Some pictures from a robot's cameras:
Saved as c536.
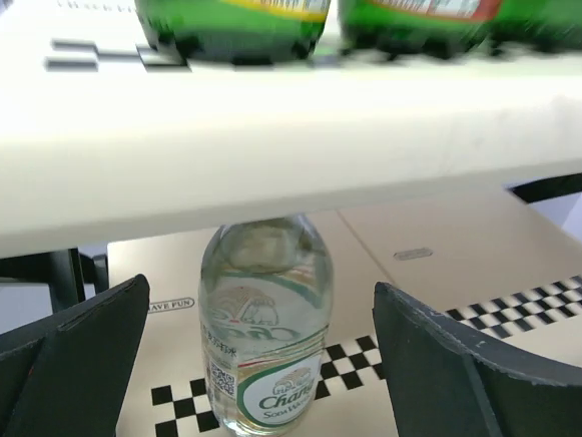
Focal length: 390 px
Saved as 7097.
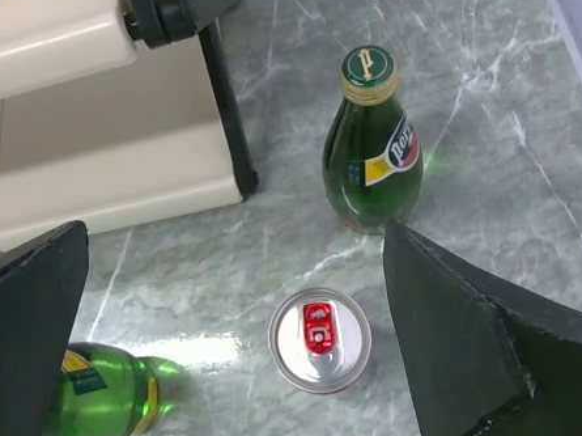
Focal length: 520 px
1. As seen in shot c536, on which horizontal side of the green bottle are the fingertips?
Left.
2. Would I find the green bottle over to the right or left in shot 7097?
Left.
